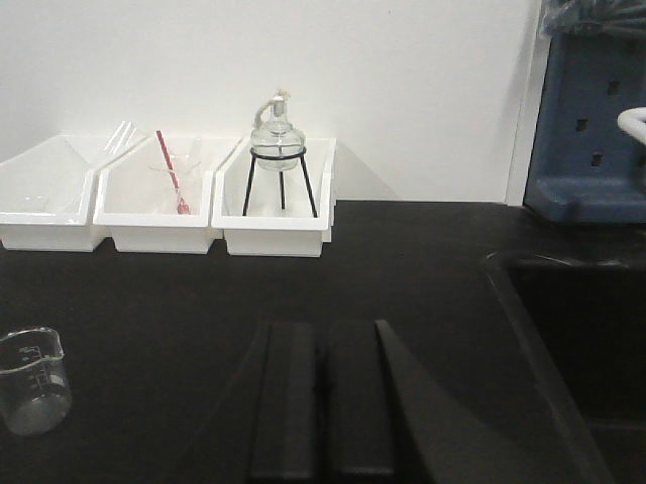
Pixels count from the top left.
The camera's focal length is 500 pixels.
Assess if pixel 62,410 is at a larger distance from the camera than pixel 413,393. (Y/N)
Y
Range to pixel 135,417? (in centimeters) Roughly is fine. Tell me briefly.
About 45 cm from the camera.
Give an estimate of the distance between pixel 72,360 and pixel 62,410. (in centimeters) Roughly is fine. Tell me briefly.
About 9 cm.
How far is pixel 422,342 from me, looking through this camera? (in centimeters) Roughly is fine. Tell me briefly.
The camera is 54 cm from pixel 422,342.
In this picture, how far from the camera is pixel 190,34? (in centimeters) Roughly is fine. Tell me briefly.
Pixel 190,34 sits about 79 cm away.
How far into the scene is pixel 72,360, counting from the camera? (in centimeters) Roughly is fine. Tell me briefly.
It's 52 cm away.
